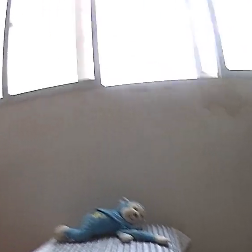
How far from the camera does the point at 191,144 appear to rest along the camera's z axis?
1.299 meters

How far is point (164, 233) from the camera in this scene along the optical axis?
975 mm

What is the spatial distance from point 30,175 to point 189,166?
779mm

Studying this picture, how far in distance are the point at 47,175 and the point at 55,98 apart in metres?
0.382

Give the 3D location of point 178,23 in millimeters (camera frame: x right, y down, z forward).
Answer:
(269, -586, 1456)

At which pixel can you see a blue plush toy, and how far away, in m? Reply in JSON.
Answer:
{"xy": [112, 222], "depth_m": 0.999}

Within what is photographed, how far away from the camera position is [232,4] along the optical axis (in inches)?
57.10

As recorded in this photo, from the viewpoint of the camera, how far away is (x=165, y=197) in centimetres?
126.5

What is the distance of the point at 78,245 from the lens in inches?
36.54

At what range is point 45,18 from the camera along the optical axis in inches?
57.75

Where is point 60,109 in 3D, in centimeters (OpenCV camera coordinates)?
(-31.9, -9.2, 133.8)

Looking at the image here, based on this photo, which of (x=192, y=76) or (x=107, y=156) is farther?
(x=192, y=76)

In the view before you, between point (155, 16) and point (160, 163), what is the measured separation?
0.822 meters

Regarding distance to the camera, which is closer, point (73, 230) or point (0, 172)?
point (73, 230)

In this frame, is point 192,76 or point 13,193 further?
point 192,76

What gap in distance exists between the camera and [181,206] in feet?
4.125

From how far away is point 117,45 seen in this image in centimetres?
143.2

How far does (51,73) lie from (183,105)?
0.706 metres
